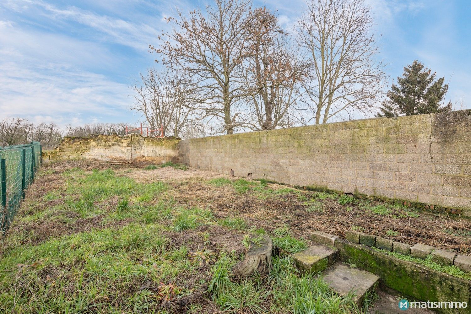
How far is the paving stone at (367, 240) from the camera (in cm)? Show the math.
Edges: (359, 239), (375, 239)
Physical size ≈ 17.4 cm
Size in the image = 375 - 359 = 16 px
Focal length ≈ 200 px
Distance from the camera = focal length × physical size / size in the image = 200 × 17.4 / 16 = 217.5 cm
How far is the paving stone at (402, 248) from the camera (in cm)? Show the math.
Edges: (392, 246), (410, 250)
Physical size ≈ 18.0 cm
Size in the image = √((410 - 392)² + (250 - 246)²) = 18 px
Distance from the camera = focal length × physical size / size in the image = 200 × 18.0 / 18 = 200.0 cm
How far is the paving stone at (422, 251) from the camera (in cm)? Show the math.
Edges: (410, 248), (430, 252)
Physical size ≈ 19.3 cm
Size in the image = √((430 - 410)² + (252 - 248)²) = 20 px
Distance from the camera = focal length × physical size / size in the image = 200 × 19.3 / 20 = 193.0 cm
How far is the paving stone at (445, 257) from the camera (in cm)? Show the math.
Edges: (431, 253), (454, 259)
Physical size ≈ 21.3 cm
Size in the image = √((454 - 431)² + (259 - 253)²) = 24 px
Distance from the camera = focal length × physical size / size in the image = 200 × 21.3 / 24 = 177.5 cm
